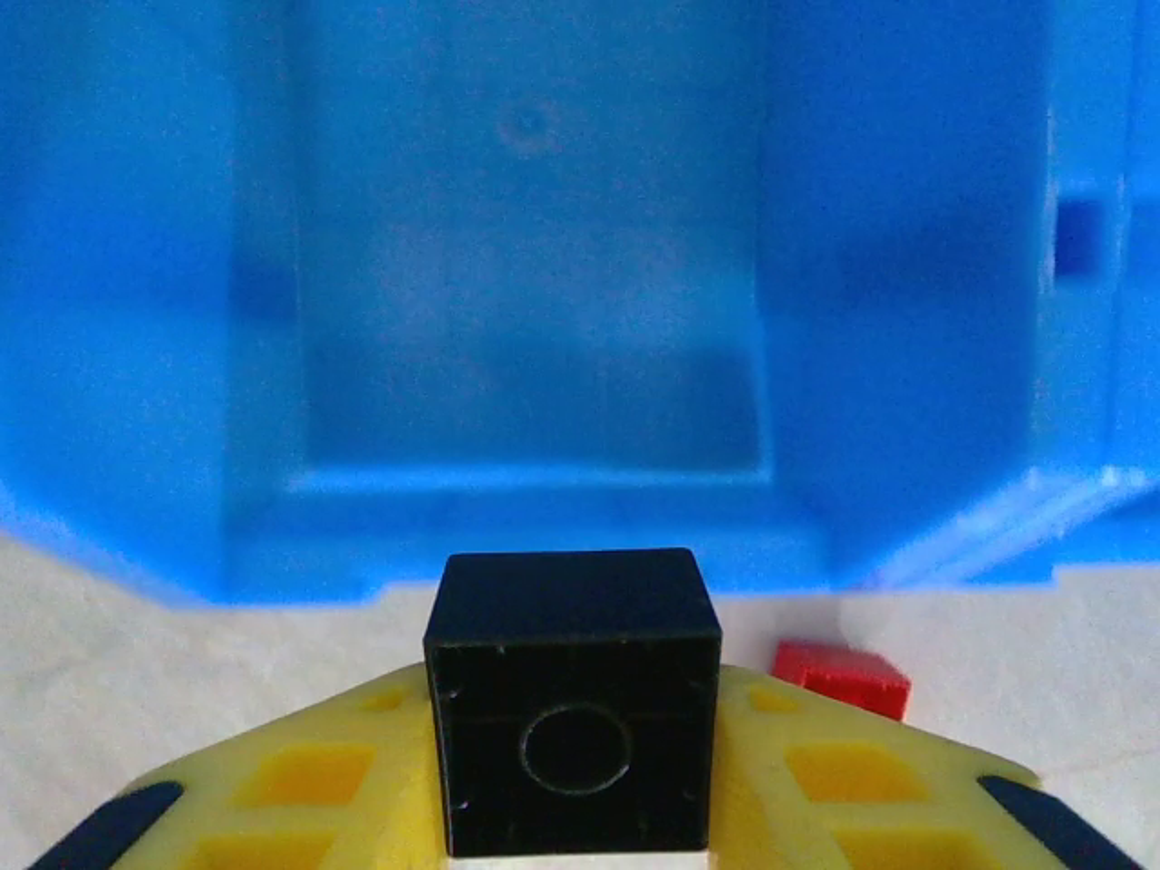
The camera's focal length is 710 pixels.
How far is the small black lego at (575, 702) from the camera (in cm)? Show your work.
Real size ≈ 3.1 cm
Endpoints: (433, 707), (716, 699)
Apparent size = √((716 − 433)² + (707 − 699)²) = 283 px
Depth = focal length × real size / apparent size = 710 × 3.1 / 283 = 7.8 cm
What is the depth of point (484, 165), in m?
0.191
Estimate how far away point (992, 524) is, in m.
0.113
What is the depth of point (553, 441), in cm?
19.9
